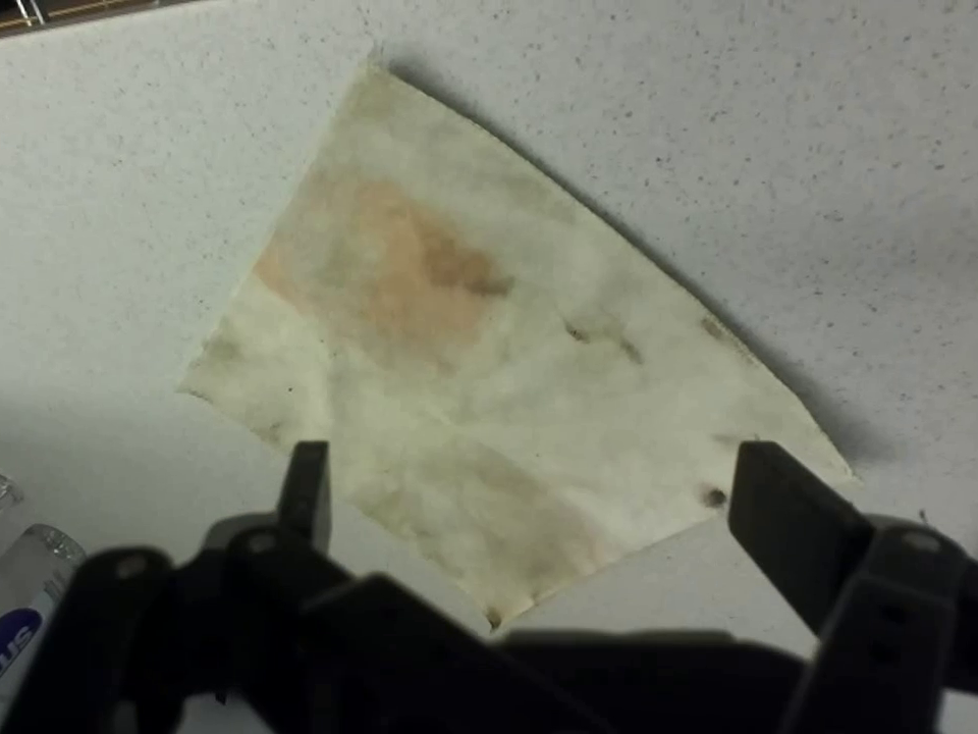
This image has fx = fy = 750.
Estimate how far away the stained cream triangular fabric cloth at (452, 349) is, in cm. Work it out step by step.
True span ≈ 28.4 cm
Endpoints: (280, 219), (687, 527)
Span in the image = √((687 − 280)² + (527 − 219)²) = 510 px
Depth = focal length × true span ÷ span in the image = 750 × 28.4 ÷ 510 = 41.8 cm
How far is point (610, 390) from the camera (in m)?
0.390
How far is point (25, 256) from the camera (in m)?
0.500
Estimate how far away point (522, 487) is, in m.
0.458
